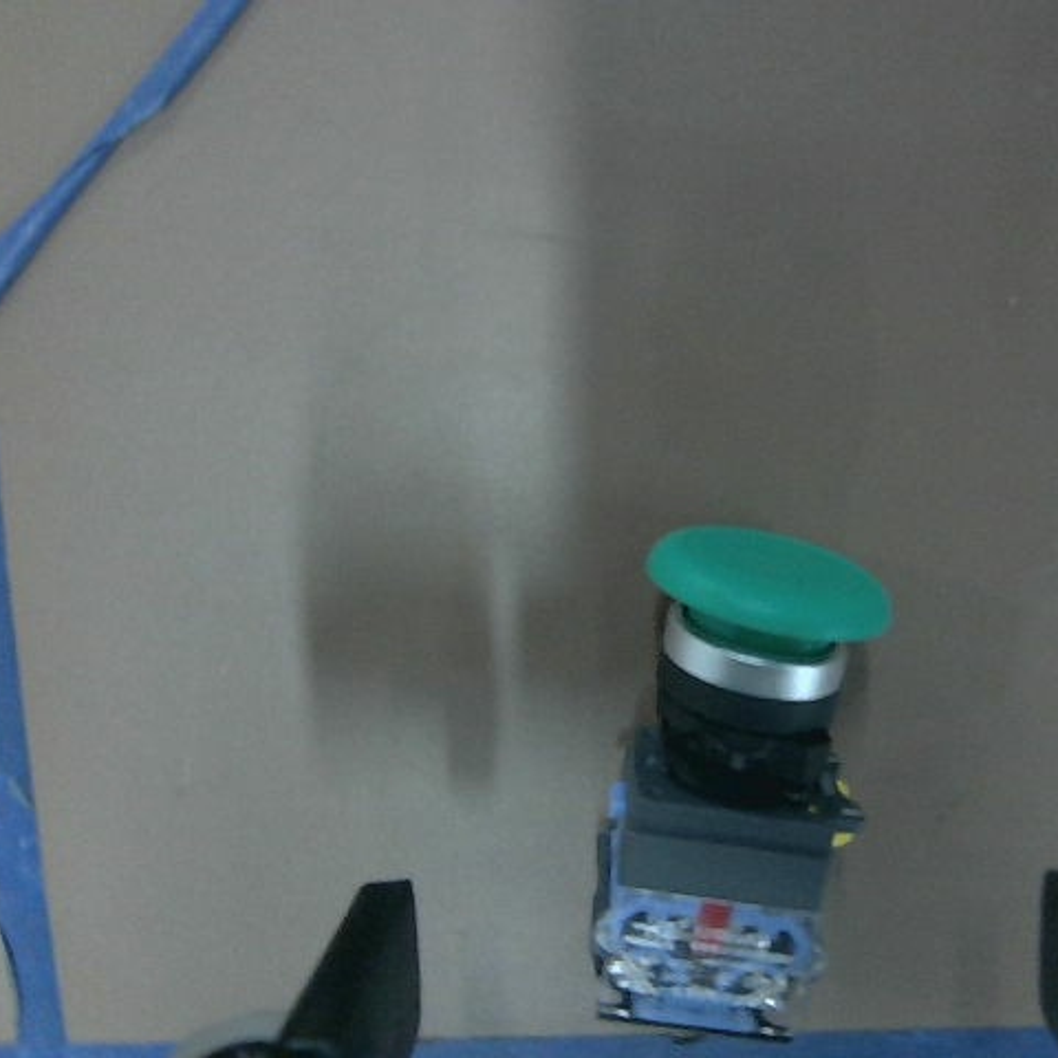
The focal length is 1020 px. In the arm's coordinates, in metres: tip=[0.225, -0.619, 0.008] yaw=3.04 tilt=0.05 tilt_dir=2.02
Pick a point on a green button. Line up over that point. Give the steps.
Green button: pixel (750, 761)
Spot straight below the gripper: (718, 891)
Error right in the picture ≈ 0.005 m
Error up in the picture ≈ 0.022 m
Picture right, in the arm's axes = (cos(yaw), sin(yaw)) = (cos(3.04), sin(3.04)) = (-0.995, 0.101)
Picture up, in the arm's axes = (-sin(yaw), cos(yaw)) = (-0.101, -0.995)
Move = error right * picture right + error up * picture up = 0.005 * (-0.995, 0.101) + 0.022 * (-0.101, -0.995) = (-0.007, -0.021) m
Goal = tip + move = (0.225, -0.619) + (-0.007, -0.021) = (0.218, -0.640) m
Distance to move = sqrt((-0.007)^2 + (-0.021)^2) = 0.022 m
Lined up to begin with (within 0.02 m)? 0.022 >= 0.02, so no
